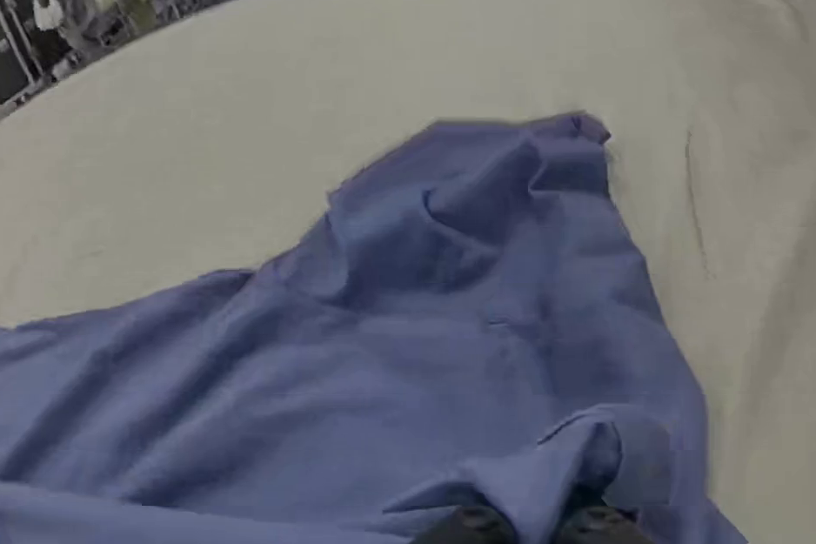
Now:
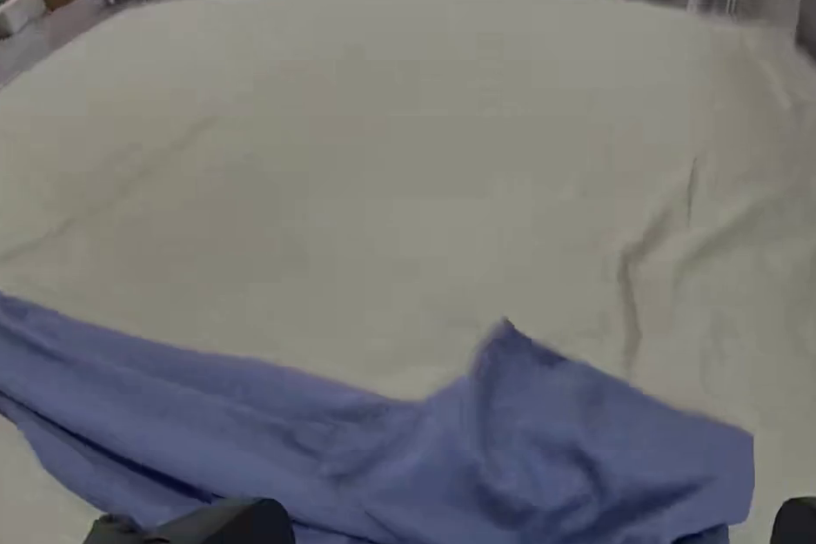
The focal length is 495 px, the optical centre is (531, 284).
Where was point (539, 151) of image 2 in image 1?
hidden
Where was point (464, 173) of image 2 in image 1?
hidden
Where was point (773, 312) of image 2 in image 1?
out of view
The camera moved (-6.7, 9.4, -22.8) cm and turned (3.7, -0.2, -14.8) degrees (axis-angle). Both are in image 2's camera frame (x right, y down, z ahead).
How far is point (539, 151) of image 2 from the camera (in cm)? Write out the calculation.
In image 1: hidden, so can't triangulate
Depth ≈ 51.8 cm
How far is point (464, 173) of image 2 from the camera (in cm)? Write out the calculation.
In image 1: hidden, so can't triangulate
Depth ≈ 47.7 cm
